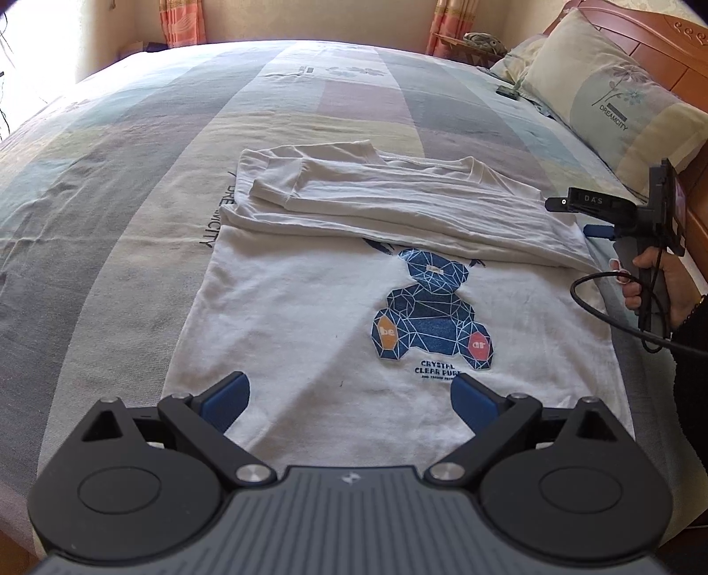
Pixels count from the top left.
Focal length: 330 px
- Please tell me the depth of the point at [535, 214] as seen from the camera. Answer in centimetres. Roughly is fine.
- Approximately 37 cm
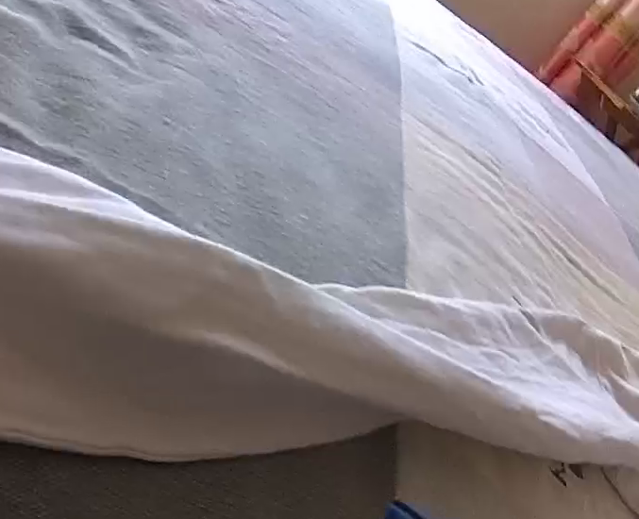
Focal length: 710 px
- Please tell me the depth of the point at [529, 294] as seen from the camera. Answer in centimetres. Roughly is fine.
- Approximately 43 cm
